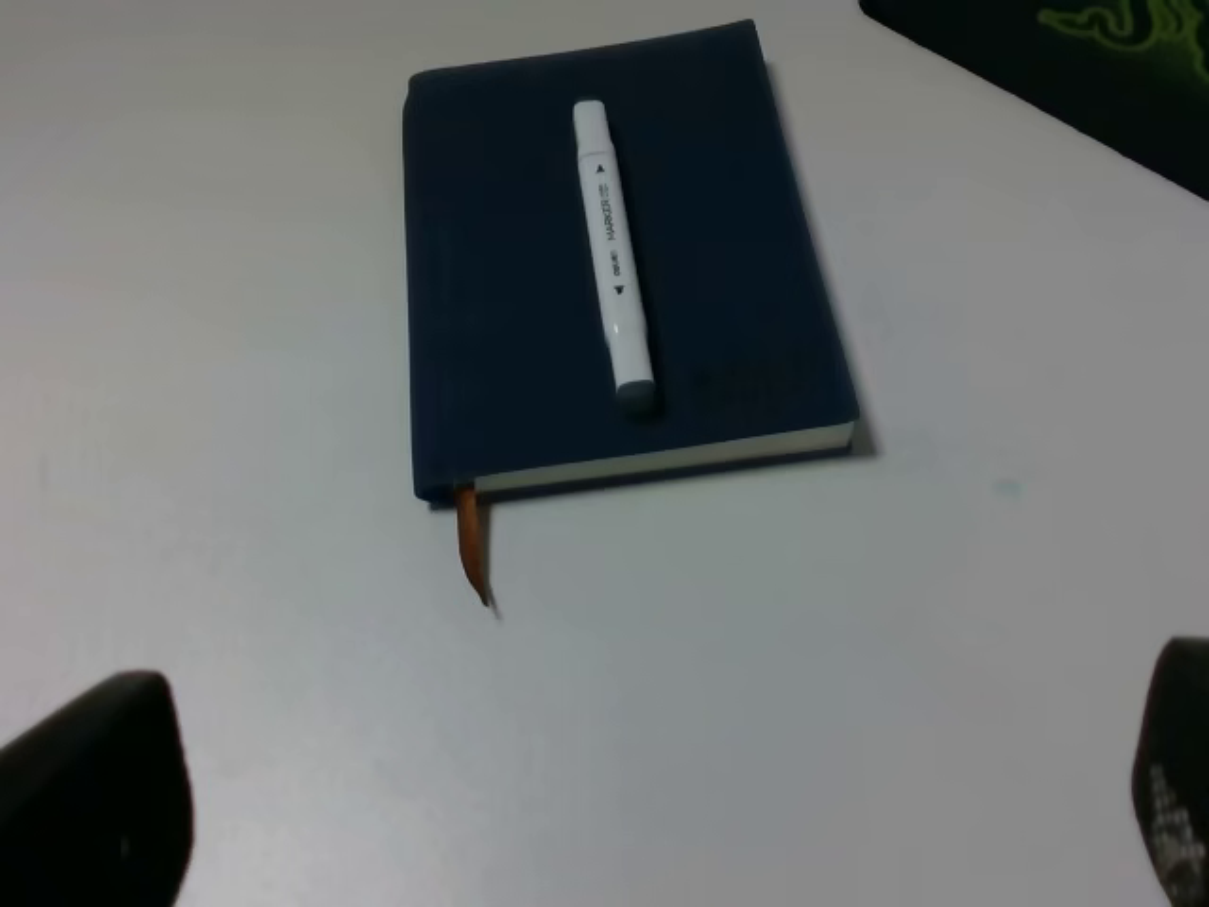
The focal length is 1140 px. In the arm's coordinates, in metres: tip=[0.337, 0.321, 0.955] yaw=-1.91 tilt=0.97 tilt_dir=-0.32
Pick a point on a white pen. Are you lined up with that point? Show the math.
White pen: at (614, 269)
Where the gripper would land if it went straight down: below the image
Gap right in the image ≈ -0.008 m
Gap up in the image ≈ 0.241 m
Image right, in the arm's axes = (cos(yaw), sin(yaw)) = (cos(-1.91), sin(-1.91)) = (-0.333, -0.943)
Image up, in the arm's axes = (-sin(yaw), cos(yaw)) = (0.943, -0.333)
Move = gap right × image right + gap up × image up = -0.008 × (-0.333, -0.943) + 0.241 × (0.943, -0.333) = (0.230, -0.073) m
Target = tip + move = (0.337, 0.321) + (0.230, -0.073) = (0.567, 0.248) m
Distance to move = √(0.230² + (-0.073)²) = 0.241 m
Lined up (within 0.02 m)? 0.241 ≥ 0.02, so no
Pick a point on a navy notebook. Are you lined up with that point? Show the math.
Navy notebook: at (514, 407)
Where the gripper would land if it went straight down: below the image
Gap right in the image ≈ -0.044 m
Gap up in the image ≈ 0.191 m
Image right, in the arm's axes = (cos(yaw), sin(yaw)) = (cos(-1.91), sin(-1.91)) = (-0.333, -0.943)
Image up, in the arm's axes = (-sin(yaw), cos(yaw)) = (0.943, -0.333)
Move = gap right × image right + gap up × image up = -0.044 × (-0.333, -0.943) + 0.191 × (0.943, -0.333) = (0.195, -0.022) m
Target = tip + move = (0.337, 0.321) + (0.195, -0.022) = (0.532, 0.299) m
Distance to move = √(0.195² + (-0.022)²) = 0.196 m
Lined up (within 0.02 m)? 0.196 ≥ 0.02, so no
